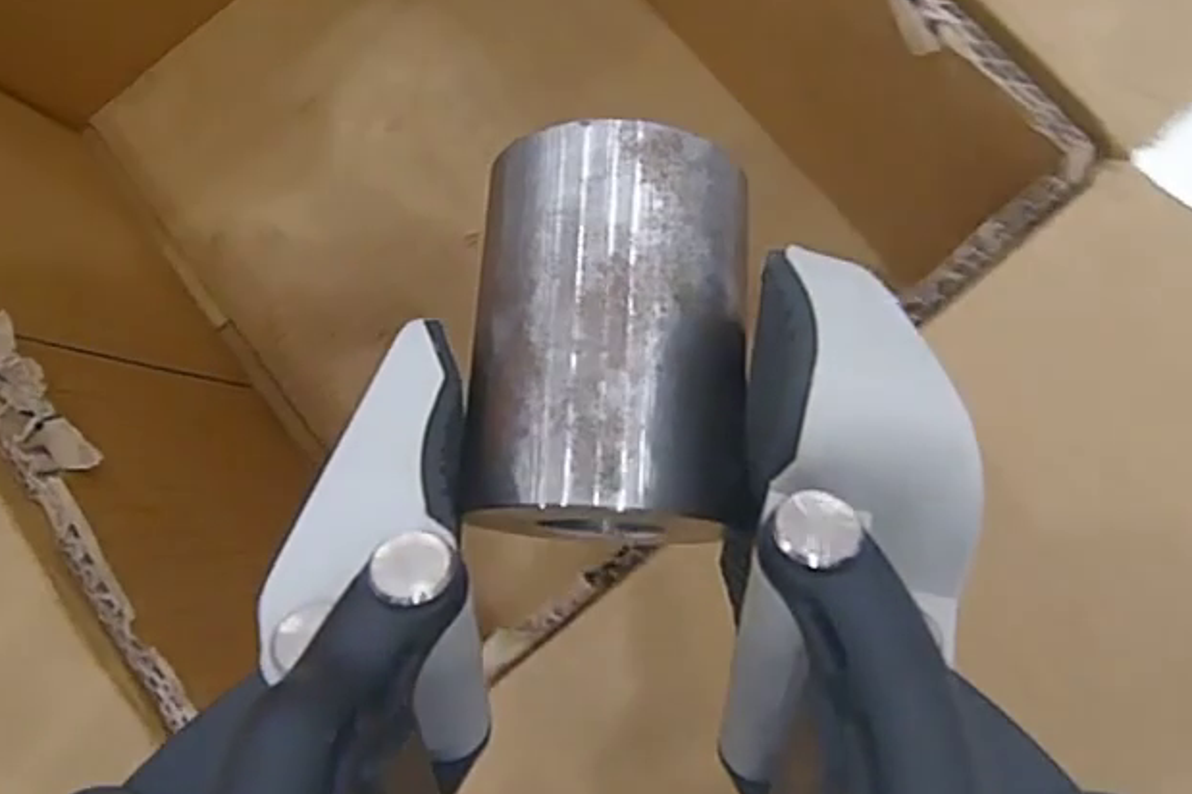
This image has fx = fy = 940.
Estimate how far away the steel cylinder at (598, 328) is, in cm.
11.6
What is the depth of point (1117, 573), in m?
0.168
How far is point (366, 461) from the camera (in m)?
0.104
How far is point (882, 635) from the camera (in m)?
0.082
